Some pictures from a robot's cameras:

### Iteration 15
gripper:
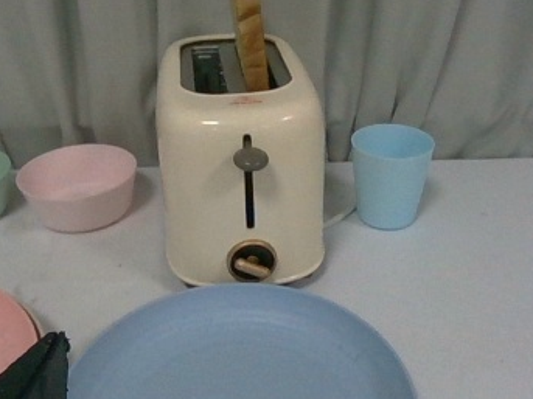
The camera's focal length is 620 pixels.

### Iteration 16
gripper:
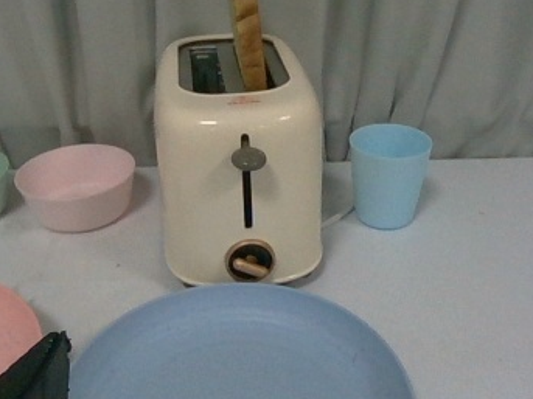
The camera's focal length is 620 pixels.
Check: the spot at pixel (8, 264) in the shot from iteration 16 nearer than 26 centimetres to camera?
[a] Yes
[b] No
[b]
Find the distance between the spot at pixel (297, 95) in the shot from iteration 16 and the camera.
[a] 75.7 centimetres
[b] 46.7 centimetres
[b]
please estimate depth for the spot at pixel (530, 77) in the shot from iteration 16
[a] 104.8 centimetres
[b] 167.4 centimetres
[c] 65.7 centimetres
[c]
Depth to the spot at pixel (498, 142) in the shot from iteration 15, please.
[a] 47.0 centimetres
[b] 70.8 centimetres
[b]
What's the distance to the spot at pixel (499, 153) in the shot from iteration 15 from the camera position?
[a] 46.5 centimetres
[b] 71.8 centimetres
[b]
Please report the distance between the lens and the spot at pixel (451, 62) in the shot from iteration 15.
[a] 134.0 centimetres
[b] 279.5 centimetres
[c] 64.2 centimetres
[c]
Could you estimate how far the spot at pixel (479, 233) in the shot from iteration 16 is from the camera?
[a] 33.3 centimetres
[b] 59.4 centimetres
[b]
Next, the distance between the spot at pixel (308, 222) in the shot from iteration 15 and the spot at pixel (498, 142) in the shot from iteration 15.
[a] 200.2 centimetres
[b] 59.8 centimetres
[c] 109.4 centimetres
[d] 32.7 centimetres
[d]
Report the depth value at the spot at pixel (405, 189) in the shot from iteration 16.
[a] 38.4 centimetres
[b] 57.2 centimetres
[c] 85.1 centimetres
[b]
